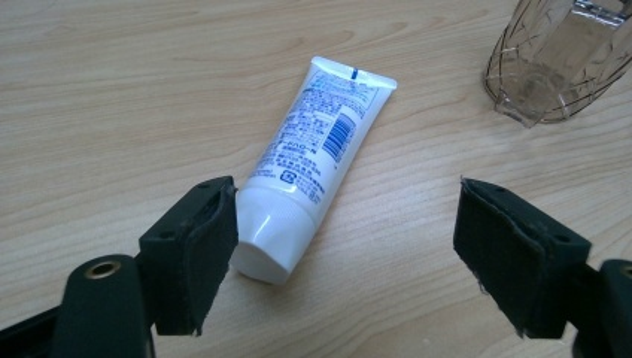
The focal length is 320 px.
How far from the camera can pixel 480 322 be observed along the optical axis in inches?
5.84

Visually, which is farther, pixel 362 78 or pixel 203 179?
pixel 362 78

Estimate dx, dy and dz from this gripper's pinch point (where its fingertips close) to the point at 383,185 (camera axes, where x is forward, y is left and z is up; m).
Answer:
(0.073, -0.029, 0.004)

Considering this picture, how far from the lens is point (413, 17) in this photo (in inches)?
11.08

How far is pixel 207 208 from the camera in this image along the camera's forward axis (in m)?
0.081

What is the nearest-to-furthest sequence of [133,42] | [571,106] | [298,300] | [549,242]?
[549,242]
[298,300]
[571,106]
[133,42]

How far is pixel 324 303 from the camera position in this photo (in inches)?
5.89

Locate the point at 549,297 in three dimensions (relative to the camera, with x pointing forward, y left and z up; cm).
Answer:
(6.6, -4.8, -2.4)

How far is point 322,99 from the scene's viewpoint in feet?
0.594

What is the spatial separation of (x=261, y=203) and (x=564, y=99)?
19.3 cm

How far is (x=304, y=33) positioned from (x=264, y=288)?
7.94 inches

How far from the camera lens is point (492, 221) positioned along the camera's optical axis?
8.0 cm

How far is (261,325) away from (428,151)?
0.453 ft

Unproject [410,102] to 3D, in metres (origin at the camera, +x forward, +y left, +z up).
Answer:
(0.224, -0.065, 0.054)

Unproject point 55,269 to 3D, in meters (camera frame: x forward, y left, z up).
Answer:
(0.152, 0.123, -0.042)

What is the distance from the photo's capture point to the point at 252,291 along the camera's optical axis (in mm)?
151

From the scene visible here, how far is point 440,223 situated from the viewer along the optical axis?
0.574 feet

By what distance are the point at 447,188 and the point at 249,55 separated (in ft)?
0.556

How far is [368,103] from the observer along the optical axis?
193mm

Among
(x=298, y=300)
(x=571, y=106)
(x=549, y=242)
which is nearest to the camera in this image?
(x=549, y=242)

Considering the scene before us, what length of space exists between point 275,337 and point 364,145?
11.9 cm

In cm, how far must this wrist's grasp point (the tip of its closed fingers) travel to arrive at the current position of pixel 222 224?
4.5

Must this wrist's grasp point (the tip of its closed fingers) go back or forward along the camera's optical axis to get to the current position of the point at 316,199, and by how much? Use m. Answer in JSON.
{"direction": "forward", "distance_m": 0.030}

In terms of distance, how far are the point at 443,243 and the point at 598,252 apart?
0.271 feet

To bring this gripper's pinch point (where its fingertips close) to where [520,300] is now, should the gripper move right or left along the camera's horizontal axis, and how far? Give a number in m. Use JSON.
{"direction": "right", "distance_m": 0.036}

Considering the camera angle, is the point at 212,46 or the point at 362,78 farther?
the point at 212,46

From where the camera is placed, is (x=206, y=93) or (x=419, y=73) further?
(x=419, y=73)
